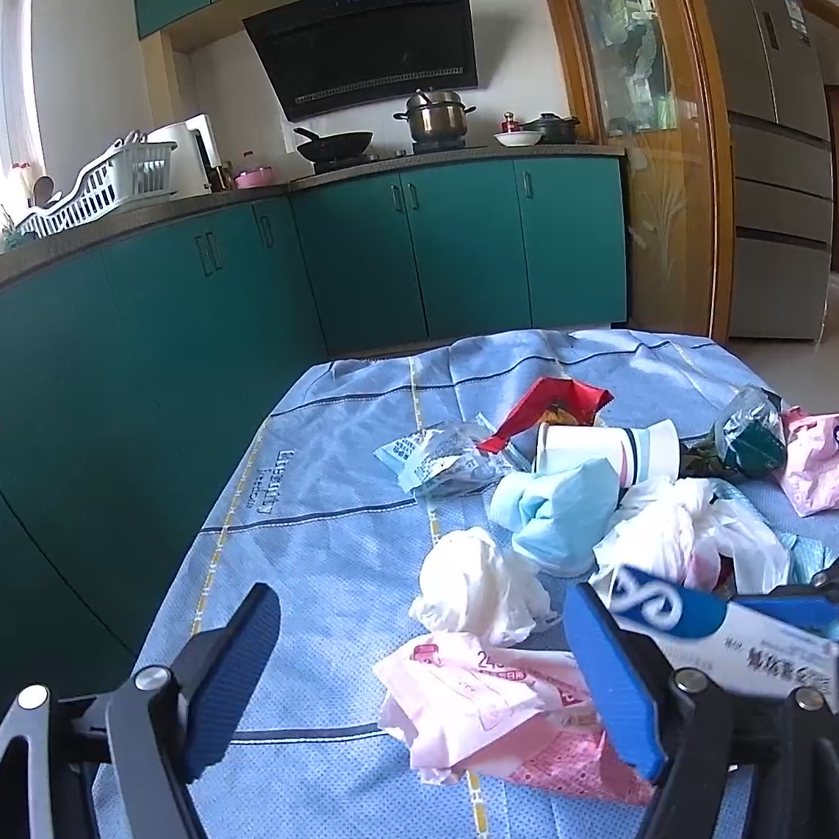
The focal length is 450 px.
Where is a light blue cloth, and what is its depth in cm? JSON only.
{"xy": [554, 515], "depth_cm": 21.4}
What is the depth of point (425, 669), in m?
0.153
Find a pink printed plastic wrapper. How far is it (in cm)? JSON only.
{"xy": [468, 704], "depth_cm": 13.0}
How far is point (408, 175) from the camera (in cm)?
138.5
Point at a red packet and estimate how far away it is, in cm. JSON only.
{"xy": [554, 399], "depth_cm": 27.8}
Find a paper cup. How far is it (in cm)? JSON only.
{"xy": [640, 455], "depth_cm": 23.9}
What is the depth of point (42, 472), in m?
0.440
